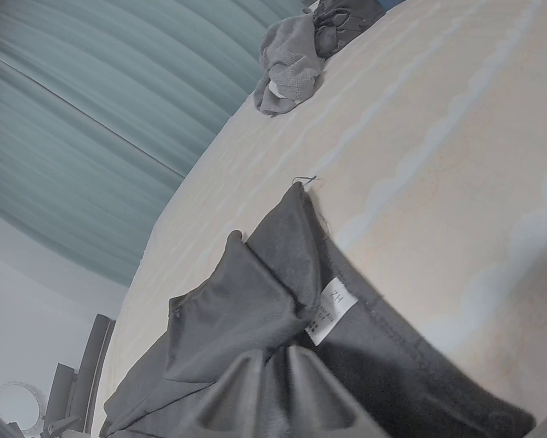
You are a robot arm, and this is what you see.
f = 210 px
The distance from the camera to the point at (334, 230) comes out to 0.13 m.
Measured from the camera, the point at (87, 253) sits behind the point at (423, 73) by 1.63 m.
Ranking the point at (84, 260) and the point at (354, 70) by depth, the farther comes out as the point at (84, 260).
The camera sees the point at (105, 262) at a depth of 1.88 m.
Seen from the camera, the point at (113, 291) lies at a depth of 1.97 m.
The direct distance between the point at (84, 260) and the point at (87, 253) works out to 0.14 m.
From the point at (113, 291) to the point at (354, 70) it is 2.78 m.
